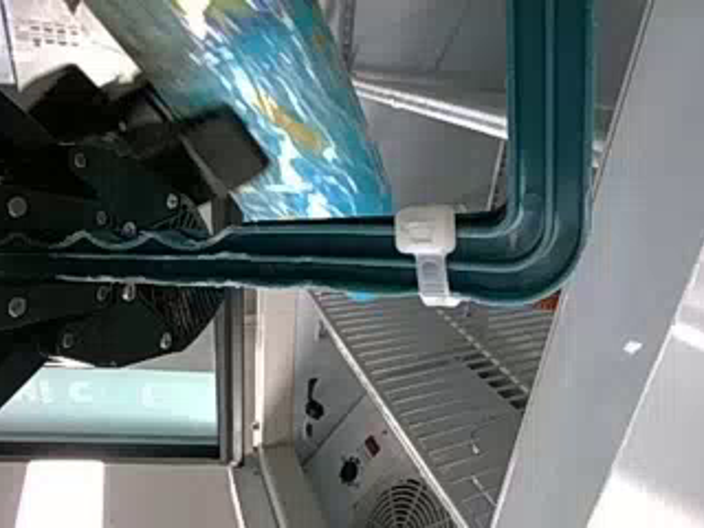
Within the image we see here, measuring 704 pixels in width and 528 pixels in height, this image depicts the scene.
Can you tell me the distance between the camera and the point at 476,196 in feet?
2.022

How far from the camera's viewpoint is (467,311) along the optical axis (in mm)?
568

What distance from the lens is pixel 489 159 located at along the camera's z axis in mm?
599

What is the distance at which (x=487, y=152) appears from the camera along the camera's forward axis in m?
0.598

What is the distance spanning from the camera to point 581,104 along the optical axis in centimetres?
7.7
